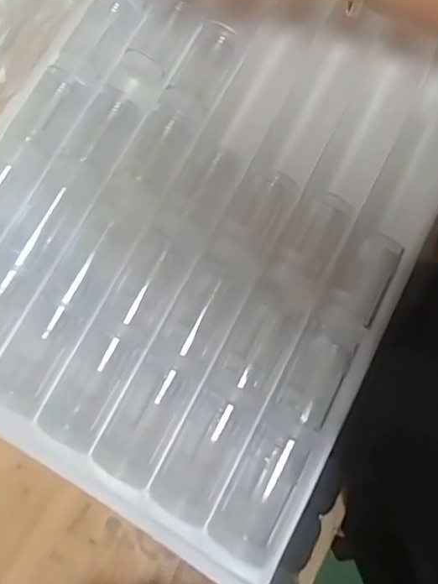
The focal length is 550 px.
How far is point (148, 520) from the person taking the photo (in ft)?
1.322

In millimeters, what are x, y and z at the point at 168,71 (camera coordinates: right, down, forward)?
(-42, -180, 416)

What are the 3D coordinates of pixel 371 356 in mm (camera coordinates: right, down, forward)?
(105, 39, 397)

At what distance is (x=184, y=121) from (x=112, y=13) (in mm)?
108

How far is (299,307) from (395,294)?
6.8 centimetres

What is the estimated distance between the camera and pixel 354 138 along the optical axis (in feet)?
1.324

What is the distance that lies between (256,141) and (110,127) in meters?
0.111

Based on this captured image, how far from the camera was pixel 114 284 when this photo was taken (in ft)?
1.319

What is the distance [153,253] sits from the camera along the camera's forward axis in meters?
0.400

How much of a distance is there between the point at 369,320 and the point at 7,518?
283 mm

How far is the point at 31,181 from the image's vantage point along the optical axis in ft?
1.333

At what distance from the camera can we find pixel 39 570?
422mm

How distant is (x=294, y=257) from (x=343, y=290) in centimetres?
4.1

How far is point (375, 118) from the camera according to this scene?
1.336ft

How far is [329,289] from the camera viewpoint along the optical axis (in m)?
0.395

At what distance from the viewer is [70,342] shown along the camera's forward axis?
1.322ft

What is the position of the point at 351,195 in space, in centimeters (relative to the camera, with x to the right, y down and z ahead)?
(9.7, -7.3, 39.4)

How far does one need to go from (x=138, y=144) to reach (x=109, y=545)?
0.277 meters
